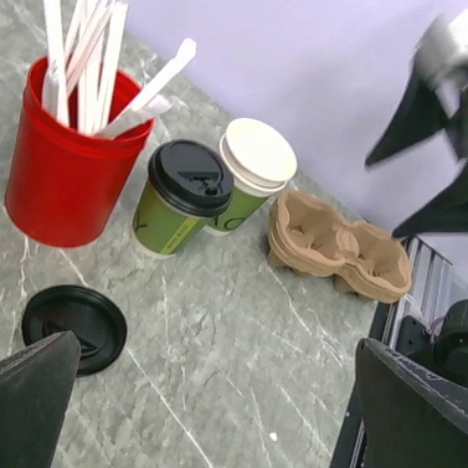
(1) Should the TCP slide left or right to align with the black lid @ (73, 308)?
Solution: Left.
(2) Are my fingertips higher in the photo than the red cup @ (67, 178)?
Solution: No.
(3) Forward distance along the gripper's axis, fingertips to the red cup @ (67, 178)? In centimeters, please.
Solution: About 25.8 centimeters.
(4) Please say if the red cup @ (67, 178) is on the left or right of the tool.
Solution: Left.
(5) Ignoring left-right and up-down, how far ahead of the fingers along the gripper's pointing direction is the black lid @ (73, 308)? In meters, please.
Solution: About 0.194 meters.
